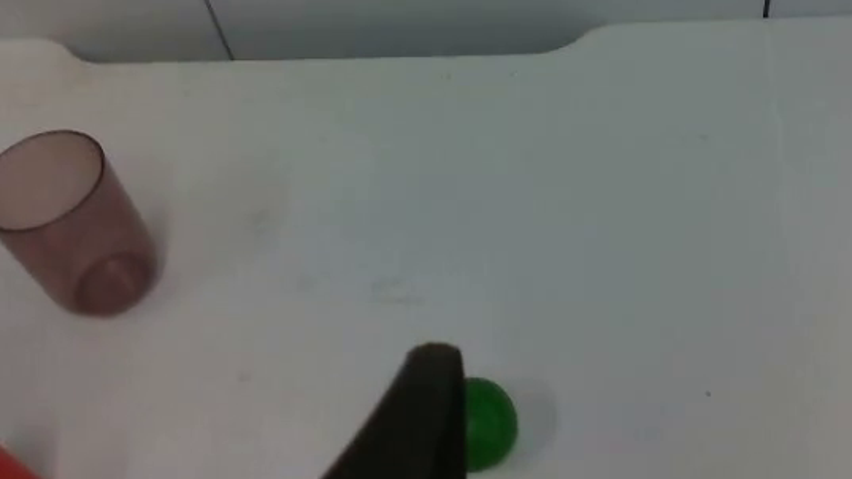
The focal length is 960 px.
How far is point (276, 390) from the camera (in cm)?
53.3
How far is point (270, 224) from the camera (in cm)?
61.4
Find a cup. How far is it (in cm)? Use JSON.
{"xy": [73, 224], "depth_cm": 50.9}
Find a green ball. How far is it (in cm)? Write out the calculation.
Position in the image: (487, 424)
Edges: (491, 381), (491, 467)
Size in pixels = 467 - 381 = 86 px
Real size: about 4.0 cm
Depth = focal length * real size / size in pixels = 960 * 4.0 / 86 = 44.7 cm
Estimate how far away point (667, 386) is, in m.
0.510
